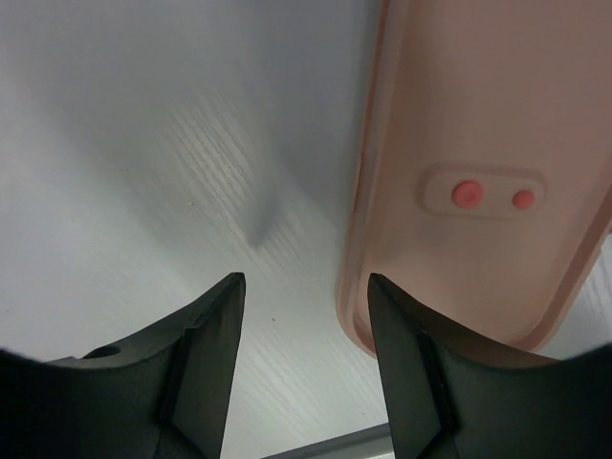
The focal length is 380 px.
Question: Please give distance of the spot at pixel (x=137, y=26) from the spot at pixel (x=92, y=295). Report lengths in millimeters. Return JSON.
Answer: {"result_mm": 125}

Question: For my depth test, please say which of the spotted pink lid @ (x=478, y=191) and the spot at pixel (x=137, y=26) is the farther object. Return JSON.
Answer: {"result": "spotted pink lid @ (x=478, y=191)"}

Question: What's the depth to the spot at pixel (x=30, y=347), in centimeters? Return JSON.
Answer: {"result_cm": 20.1}

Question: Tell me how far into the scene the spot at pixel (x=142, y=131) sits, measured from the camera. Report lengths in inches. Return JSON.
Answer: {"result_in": 5.5}

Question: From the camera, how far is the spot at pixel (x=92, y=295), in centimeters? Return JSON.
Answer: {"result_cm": 18.1}

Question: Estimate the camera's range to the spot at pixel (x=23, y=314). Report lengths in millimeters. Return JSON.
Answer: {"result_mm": 188}

